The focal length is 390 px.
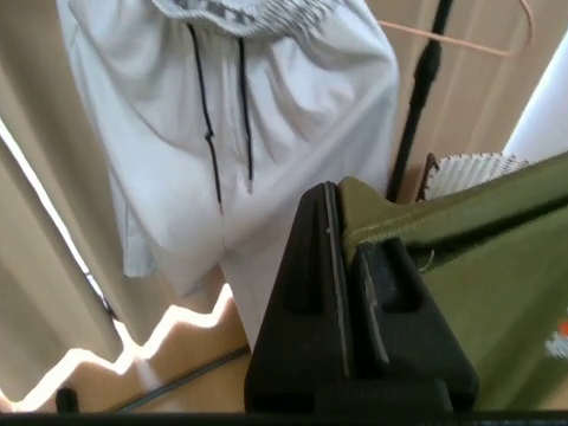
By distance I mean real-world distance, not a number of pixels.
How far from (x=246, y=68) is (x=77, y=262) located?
627 millimetres

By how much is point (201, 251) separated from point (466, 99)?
87.4 centimetres

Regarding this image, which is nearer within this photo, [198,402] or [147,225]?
[147,225]

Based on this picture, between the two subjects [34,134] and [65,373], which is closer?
[34,134]

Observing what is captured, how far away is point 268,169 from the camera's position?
1.249ft

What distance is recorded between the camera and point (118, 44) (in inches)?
16.58

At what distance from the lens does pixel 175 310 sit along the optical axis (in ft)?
3.529

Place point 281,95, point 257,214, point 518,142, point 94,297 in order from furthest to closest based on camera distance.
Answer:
point 518,142
point 94,297
point 257,214
point 281,95

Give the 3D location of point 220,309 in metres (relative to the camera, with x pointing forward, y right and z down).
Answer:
(1.140, -0.183, 0.282)

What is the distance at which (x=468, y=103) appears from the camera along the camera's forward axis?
105.6 centimetres

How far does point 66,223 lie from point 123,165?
0.797 ft

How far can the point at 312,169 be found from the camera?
338 millimetres

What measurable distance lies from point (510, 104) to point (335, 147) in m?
1.157

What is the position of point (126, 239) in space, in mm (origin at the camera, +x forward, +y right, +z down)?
(788, -313, 53)

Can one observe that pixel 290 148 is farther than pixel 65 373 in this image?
No

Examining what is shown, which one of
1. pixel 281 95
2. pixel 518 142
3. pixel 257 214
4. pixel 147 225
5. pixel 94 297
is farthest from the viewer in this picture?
pixel 518 142

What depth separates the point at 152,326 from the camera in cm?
104.1

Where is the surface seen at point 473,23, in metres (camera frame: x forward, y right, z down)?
(0.864, 0.441, -0.442)

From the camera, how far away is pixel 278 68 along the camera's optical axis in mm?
296

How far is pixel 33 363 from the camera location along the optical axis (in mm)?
924

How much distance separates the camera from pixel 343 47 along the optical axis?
25.5cm

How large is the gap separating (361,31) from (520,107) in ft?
4.114

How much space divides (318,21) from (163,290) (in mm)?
885
